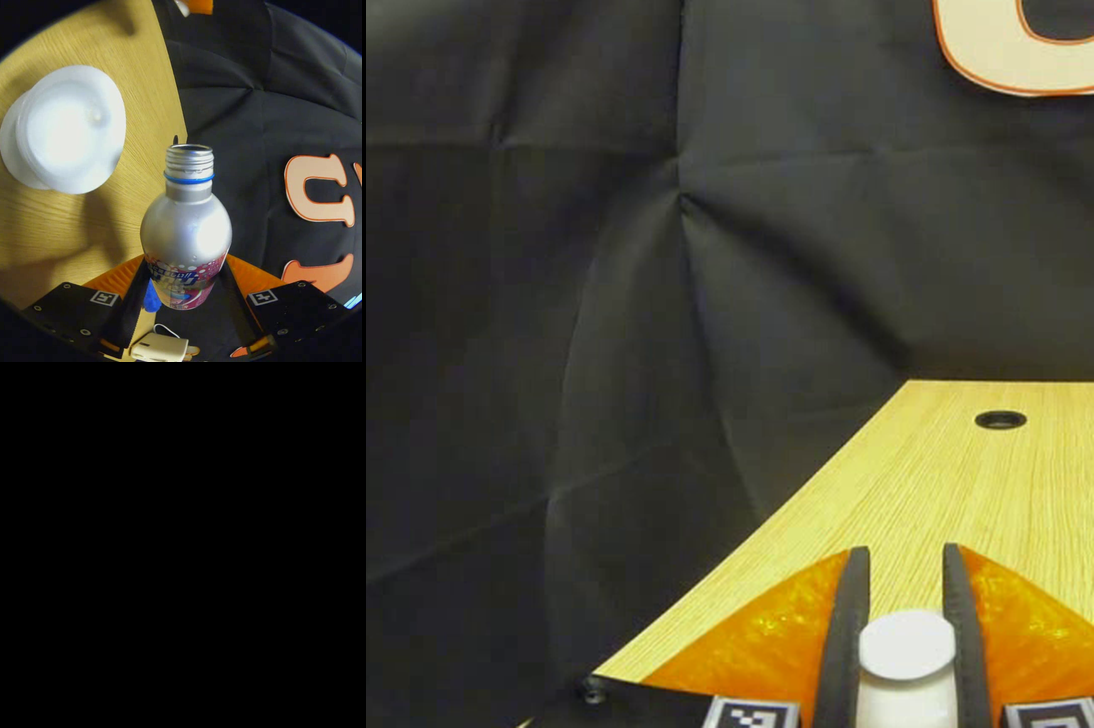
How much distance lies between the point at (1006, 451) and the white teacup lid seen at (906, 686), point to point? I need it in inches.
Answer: ~16.3 inches
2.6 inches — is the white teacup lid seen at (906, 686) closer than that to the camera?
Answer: no
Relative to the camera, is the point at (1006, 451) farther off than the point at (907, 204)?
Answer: no
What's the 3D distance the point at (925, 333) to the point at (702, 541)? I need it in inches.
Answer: They're about 16.7 inches apart.
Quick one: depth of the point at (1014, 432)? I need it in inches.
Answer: I'd say 18.8 inches.
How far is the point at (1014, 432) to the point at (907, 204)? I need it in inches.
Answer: Estimated: 12.7 inches.
